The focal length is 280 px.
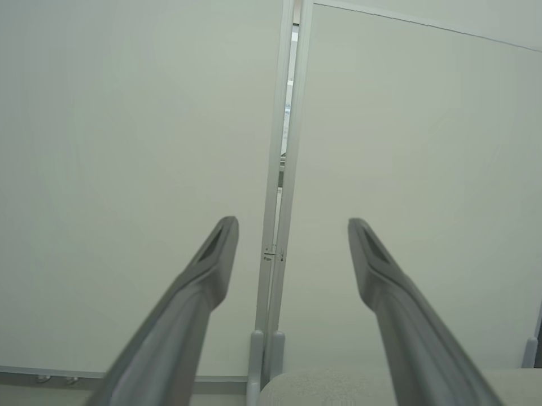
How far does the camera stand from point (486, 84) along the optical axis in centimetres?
85.4

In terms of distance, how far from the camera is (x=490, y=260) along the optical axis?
0.894 meters

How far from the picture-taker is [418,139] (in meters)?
0.852

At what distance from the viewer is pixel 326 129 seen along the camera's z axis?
0.834 m

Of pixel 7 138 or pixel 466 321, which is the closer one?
pixel 7 138

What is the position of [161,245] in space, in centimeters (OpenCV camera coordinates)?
(-32.2, 12.4, 82.6)

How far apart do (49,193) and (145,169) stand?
0.907ft

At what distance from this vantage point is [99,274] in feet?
2.682

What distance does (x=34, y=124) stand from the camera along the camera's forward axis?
770mm

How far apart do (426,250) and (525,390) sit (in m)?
0.458

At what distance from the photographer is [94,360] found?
835 mm

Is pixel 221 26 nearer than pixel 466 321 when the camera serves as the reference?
Yes

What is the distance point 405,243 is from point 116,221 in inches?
34.79

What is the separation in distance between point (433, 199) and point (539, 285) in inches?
21.05

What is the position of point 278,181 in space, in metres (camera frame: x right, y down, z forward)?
(0.023, -0.066, 0.843)

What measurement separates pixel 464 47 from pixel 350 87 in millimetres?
409

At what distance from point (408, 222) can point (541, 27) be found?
2.710 ft

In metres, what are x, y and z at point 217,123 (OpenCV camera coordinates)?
(-0.157, -0.232, 0.813)

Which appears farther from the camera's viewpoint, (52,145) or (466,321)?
(466,321)

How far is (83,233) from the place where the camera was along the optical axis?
80.5cm

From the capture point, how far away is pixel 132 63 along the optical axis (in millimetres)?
780
